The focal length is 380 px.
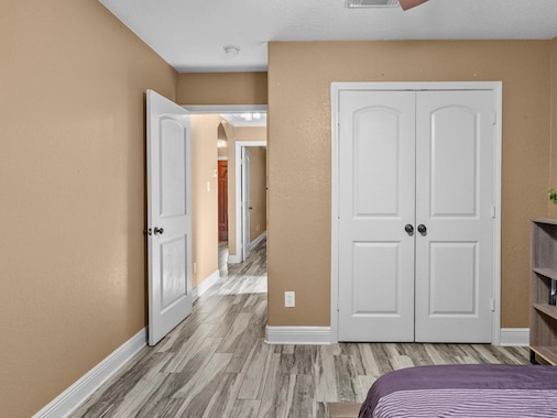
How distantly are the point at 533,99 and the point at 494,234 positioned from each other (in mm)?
1150

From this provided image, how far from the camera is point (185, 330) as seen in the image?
349 centimetres

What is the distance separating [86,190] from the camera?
7.93 ft

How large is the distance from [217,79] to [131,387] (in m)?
2.83

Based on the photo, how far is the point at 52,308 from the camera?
2111mm

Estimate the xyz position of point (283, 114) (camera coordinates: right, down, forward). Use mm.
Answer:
(47, -777, 3089)

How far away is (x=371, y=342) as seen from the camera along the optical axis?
3089mm

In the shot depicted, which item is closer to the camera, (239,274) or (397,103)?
(397,103)

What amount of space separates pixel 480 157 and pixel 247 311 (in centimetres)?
268

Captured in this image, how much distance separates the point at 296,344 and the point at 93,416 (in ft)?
4.92

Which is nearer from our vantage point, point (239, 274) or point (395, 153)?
point (395, 153)

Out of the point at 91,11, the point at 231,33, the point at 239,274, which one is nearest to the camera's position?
the point at 91,11

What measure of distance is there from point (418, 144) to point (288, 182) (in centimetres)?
110

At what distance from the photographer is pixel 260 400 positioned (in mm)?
2302

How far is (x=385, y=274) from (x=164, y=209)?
193 centimetres

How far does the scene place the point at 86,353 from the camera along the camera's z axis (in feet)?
7.91

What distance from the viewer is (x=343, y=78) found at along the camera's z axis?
3041mm

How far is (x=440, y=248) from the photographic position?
9.85 feet

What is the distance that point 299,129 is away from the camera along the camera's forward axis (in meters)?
3.09

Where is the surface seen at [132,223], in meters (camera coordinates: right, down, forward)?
(-1.12, 0.11, 2.99)

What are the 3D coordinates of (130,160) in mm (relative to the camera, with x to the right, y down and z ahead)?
(-1120, -376, 2950)

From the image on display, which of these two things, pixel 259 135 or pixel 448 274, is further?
pixel 259 135

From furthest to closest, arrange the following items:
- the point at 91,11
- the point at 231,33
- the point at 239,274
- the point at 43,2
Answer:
1. the point at 239,274
2. the point at 231,33
3. the point at 91,11
4. the point at 43,2
